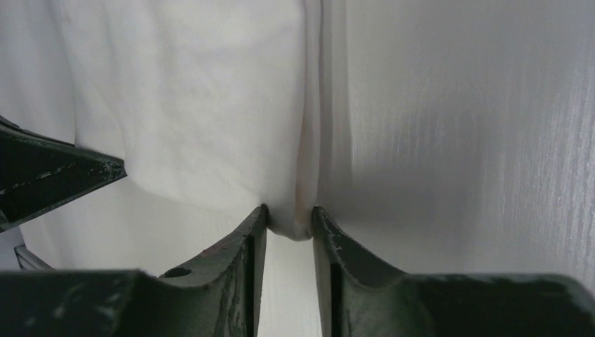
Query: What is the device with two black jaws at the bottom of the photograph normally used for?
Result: Gripping and holding objects
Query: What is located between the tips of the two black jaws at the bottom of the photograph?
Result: The edge of a white fabric
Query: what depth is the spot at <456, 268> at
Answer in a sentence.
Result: The distance from the camera to the spot at <456, 268> is 11.8 centimeters.
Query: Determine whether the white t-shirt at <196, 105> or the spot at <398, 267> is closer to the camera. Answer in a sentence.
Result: Between the white t-shirt at <196, 105> and the spot at <398, 267>, the one closer to the camera is the spot at <398, 267>.
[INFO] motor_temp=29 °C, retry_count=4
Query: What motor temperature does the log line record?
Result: The log line records a motor temperature of 29 °C.
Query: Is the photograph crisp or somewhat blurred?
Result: Somewhat blurred
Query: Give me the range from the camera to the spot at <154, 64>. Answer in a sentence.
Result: The camera sees the spot at <154, 64> at a depth of 18.5 centimeters.
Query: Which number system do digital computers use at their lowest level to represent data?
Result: The binary system
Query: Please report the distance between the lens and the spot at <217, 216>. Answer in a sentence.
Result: From the viewpoint of this photo, the spot at <217, 216> is 19.6 centimeters away.
